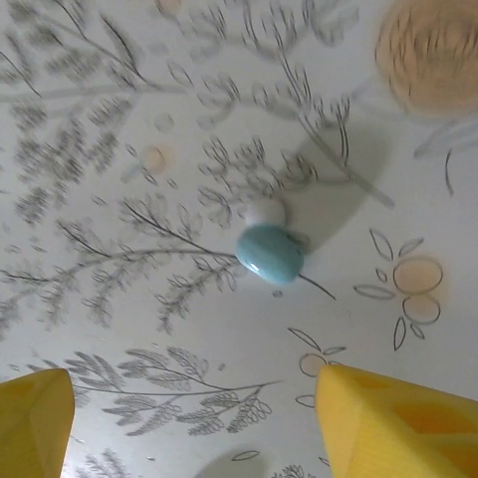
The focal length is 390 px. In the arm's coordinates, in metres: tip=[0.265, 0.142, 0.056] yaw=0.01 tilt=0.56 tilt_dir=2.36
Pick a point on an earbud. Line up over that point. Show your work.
Earbud: at (268, 249)
Spot straight below the gripper: (245, 334)
Gap right in the picture: about 0.010 m
Gap up in the picture: about 0.030 m
Picture right, in the arm's axes = (cos(yaw), sin(yaw)) = (cos(0.01), sin(0.01)) = (1.000, 0.010)
Picture up, in the arm's axes = (-sin(yaw), cos(yaw)) = (-0.010, 1.000)
Move = gap right * picture right + gap up * picture up = 0.010 * (1.000, 0.010) + 0.030 * (-0.010, 1.000) = (0.010, 0.030) m
Goal = tip + move = (0.265, 0.142) + (0.010, 0.030) = (0.275, 0.172) m
Length of the move = sqrt(0.010^2 + 0.030^2) = 0.032 m
Lined up before moving (within 0.02 m)? 0.032 >= 0.02, so no
